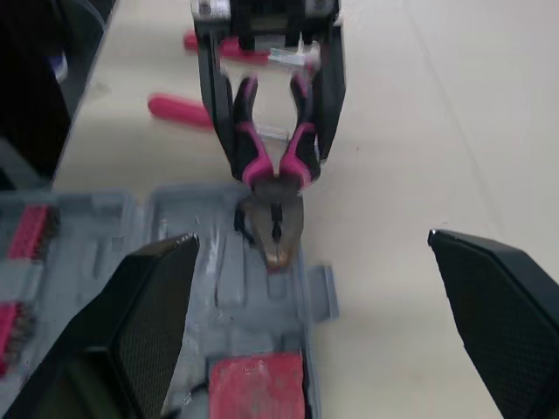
the surface at (x=485, y=278) z-depth ... 7.4 centimeters
which farther the surface at (x=125, y=305) or the surface at (x=6, y=223) ... The surface at (x=6, y=223)
the surface at (x=150, y=372) distance from viewpoint ... 6.6 centimeters
depth margin the surface at (x=93, y=75) over the surface at (x=510, y=357) ... 32.8 centimeters
camera-to-surface at (x=481, y=360) distance ... 7.6 centimeters
3D distance between the surface at (x=150, y=372) and the surface at (x=6, y=223) ... 28.8 centimeters
